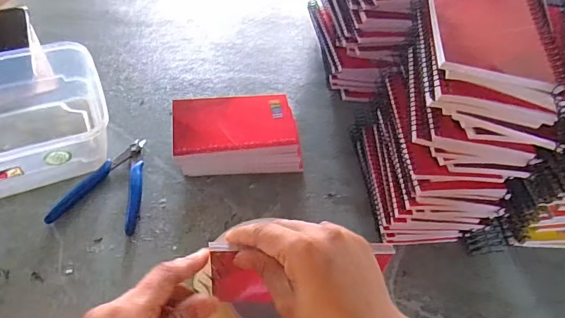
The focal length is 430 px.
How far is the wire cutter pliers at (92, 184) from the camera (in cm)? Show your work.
Edges: (44, 217), (138, 217)
True span across the line of sight ≈ 10.2 cm
Apparent span = 138 - 44 = 94 px
Distance from the camera = focal length * true span / apparent span = 430 * 10.2 / 94 = 46.7 cm
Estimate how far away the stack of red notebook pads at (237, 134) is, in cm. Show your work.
Edges: (172, 137), (298, 133)
True span across the line of sight ≈ 14.2 cm
Apparent span = sqrt((298 - 172)^2 + (137 - 133)^2) = 126 px
Distance from the camera = focal length * true span / apparent span = 430 * 14.2 / 126 = 48.5 cm
